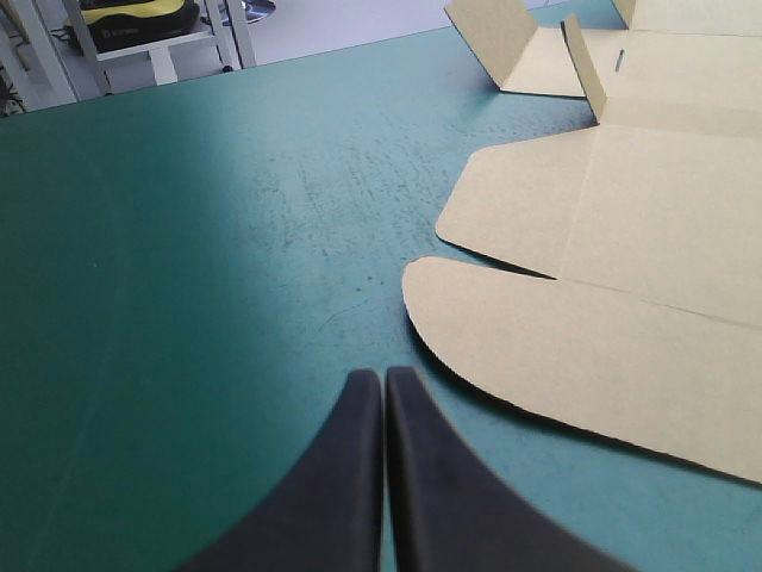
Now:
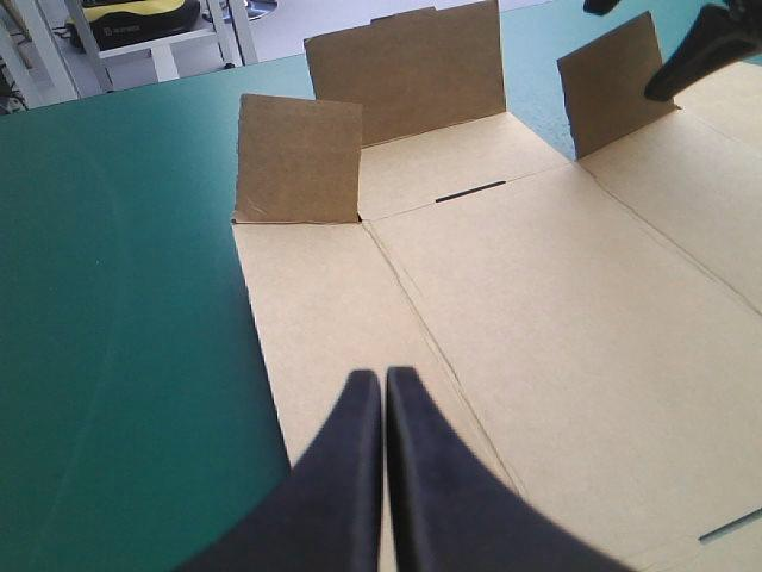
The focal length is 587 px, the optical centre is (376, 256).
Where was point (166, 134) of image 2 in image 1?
[165, 136]
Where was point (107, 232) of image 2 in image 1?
[107, 234]
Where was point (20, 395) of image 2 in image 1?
[20, 395]
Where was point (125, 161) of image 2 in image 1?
[125, 163]
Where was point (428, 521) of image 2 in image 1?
on the gripper
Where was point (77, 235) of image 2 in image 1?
[77, 236]
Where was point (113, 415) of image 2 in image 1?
[113, 416]
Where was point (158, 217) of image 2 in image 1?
[158, 219]
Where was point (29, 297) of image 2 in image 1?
[29, 298]
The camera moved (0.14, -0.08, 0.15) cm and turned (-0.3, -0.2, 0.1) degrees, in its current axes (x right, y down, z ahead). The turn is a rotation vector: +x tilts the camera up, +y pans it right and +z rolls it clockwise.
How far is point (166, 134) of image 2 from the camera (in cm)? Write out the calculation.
In image 1: (165, 136)
Lens distortion: small
Corrected for the turn = (165, 136) rotated by (0.3, 0.2, -0.1) degrees = (167, 133)
Shift in x = 167 - 166 = 1 px, too small to triangulate
Depth ≈ 59.7 cm
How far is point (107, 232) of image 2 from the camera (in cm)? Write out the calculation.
In image 1: (107, 234)
Lens distortion: small
Corrected for the turn = (107, 234) rotated by (0.3, 0.2, -0.1) degrees = (109, 231)
Shift in x = 109 - 107 = 2 px, too small to triangulate
Depth ≈ 47.3 cm
